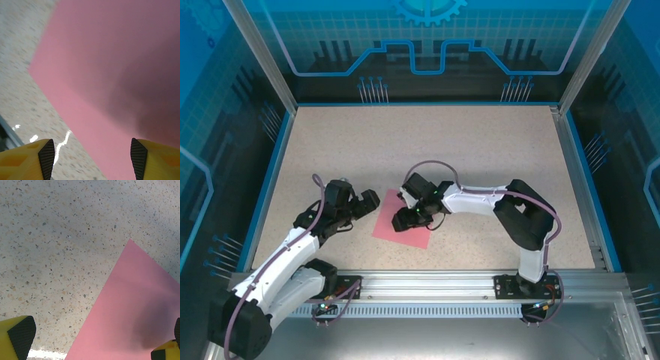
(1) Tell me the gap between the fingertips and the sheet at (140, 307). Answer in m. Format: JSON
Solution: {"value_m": 0.145}
